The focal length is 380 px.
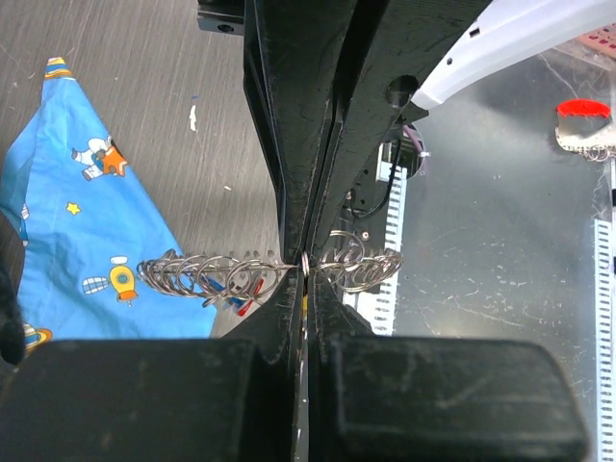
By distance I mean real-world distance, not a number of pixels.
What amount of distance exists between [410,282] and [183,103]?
35.2 cm

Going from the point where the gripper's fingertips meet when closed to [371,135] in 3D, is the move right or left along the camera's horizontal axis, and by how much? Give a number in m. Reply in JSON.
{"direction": "right", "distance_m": 0.020}

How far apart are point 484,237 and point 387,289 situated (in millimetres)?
170

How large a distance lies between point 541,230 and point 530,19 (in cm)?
36.6

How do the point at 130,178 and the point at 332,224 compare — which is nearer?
the point at 332,224

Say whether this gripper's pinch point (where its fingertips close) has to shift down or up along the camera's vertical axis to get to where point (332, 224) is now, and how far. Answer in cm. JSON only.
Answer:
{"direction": "up", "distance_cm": 2.0}

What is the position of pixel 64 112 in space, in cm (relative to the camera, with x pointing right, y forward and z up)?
(-25.1, 38.5, 12.4)

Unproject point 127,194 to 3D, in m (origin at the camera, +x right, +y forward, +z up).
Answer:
(-0.189, 0.393, 0.040)

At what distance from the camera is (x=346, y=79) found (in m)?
0.094

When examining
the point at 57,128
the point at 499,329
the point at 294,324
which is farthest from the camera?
the point at 499,329

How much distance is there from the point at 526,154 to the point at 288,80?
0.596 metres

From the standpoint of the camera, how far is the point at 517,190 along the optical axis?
1.827 feet

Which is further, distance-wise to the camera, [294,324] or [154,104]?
[154,104]

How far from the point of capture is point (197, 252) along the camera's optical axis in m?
0.416

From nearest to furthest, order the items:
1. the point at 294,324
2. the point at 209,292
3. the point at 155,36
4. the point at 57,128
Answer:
1. the point at 294,324
2. the point at 209,292
3. the point at 57,128
4. the point at 155,36

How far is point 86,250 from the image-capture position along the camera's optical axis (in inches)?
14.17

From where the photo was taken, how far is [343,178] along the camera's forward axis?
11.9 centimetres

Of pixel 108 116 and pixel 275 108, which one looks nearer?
pixel 275 108

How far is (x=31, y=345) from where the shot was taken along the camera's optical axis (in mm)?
355

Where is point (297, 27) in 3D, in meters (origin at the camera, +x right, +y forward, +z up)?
(-0.002, 0.079, 0.043)

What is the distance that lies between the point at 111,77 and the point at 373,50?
16.93 inches

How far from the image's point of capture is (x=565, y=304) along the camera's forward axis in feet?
1.795

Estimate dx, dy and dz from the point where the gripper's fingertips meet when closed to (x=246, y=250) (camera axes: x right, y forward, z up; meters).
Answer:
(-0.067, 0.281, -0.004)

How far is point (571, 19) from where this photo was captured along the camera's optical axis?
27.2 cm

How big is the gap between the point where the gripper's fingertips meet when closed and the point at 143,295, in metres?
0.284

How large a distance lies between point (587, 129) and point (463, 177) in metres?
0.267

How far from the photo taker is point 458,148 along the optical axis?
0.539 m
